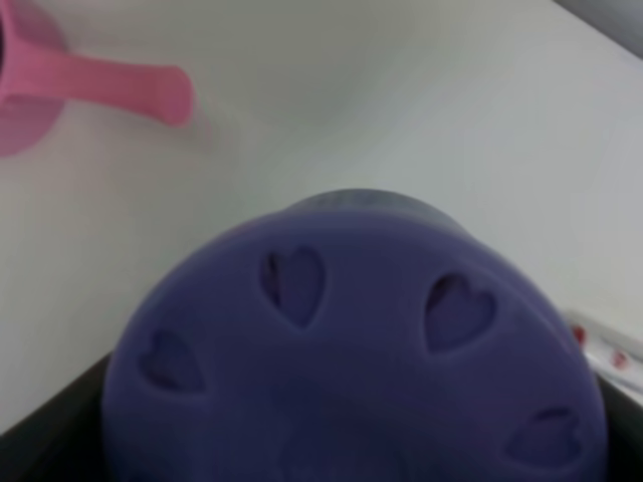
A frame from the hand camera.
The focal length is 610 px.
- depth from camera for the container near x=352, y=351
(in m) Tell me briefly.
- From the viewpoint of this photo, the container near x=352, y=351 is 0.075 meters away.
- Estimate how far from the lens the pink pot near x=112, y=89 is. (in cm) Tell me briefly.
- Measured from the camera, the pink pot near x=112, y=89 is 22.7 centimeters away.
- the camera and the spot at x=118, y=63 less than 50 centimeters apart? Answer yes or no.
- yes
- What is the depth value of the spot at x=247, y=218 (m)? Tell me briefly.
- The z-distance from the camera to the spot at x=247, y=218 is 0.284 meters.
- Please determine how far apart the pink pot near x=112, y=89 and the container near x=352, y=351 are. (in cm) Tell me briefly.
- From the pink pot near x=112, y=89 to the container near x=352, y=351 it is 18.6 centimeters.
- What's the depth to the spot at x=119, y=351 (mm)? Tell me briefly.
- The depth of the spot at x=119, y=351 is 84 millimeters.
